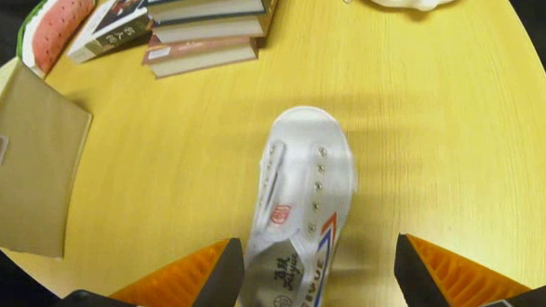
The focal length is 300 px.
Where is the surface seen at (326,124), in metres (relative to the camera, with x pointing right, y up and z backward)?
(0.052, 0.032, -0.290)

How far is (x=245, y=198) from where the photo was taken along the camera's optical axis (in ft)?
1.039

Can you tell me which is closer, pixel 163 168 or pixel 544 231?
pixel 544 231

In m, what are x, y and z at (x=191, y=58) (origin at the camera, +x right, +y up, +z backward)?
(-0.118, 0.148, -0.396)

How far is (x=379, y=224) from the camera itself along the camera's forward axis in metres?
0.265

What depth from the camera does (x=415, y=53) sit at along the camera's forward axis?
0.326 metres

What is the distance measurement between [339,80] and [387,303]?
0.281 m

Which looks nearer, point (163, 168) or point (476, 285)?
point (476, 285)

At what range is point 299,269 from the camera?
0.243m

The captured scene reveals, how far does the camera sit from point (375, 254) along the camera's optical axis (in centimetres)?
25.4

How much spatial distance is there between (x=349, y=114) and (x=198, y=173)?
18.6 cm

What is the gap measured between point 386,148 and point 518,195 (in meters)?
0.151

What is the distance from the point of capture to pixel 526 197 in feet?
0.724

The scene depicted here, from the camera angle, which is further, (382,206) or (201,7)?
(201,7)

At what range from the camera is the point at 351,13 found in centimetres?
38.5

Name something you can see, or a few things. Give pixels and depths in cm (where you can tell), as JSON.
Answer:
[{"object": "watermelon-slice cushion", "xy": [53, 28]}, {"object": "yellow round table", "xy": [442, 113], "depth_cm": 28.7}, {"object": "beige storage box", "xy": [19, 165]}]

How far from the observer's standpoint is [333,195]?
0.268m

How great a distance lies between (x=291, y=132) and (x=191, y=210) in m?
0.153
